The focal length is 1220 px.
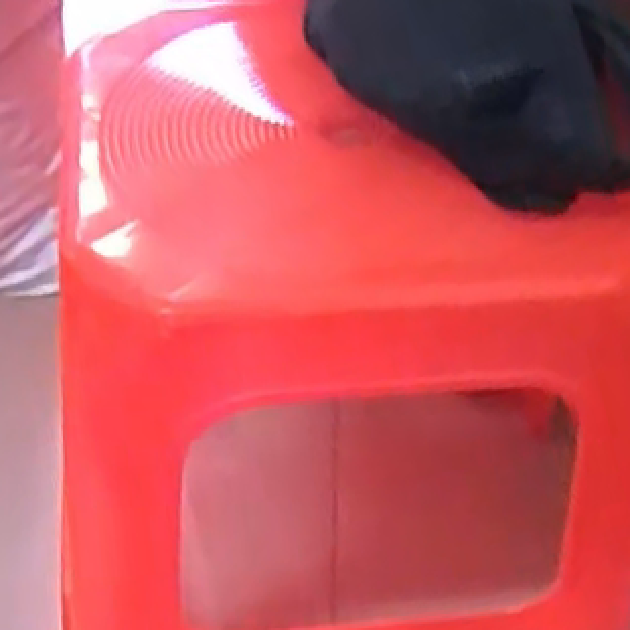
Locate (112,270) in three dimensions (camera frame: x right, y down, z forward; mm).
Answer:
(-94, -21, 574)

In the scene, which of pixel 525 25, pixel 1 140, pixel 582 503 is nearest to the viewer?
pixel 525 25

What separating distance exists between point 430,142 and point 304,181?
0.220 ft

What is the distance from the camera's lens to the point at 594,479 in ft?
2.23

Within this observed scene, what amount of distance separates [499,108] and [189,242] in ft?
0.55

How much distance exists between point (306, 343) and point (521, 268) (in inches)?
4.26

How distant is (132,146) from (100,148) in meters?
0.02

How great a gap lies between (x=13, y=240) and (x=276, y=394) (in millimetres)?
567

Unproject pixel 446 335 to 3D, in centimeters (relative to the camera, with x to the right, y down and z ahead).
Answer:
(6.3, 1.0, 58.1)

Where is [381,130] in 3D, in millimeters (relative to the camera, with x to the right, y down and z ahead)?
(34, -95, 630)

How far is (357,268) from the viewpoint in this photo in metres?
0.58

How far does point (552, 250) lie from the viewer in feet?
1.92

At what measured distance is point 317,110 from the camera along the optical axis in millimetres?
644

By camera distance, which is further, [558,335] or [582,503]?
[582,503]

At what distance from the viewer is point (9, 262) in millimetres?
1115

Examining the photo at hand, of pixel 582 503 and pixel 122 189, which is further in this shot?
pixel 582 503

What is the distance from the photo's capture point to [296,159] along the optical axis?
0.64 metres

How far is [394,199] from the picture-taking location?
0.60 meters

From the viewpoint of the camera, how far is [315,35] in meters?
0.65

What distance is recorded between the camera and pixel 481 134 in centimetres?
61.1

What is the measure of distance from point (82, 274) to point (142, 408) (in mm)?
78

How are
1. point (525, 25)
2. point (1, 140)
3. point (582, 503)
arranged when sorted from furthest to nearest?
1. point (1, 140)
2. point (582, 503)
3. point (525, 25)

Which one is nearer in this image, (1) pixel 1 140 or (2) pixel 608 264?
(2) pixel 608 264
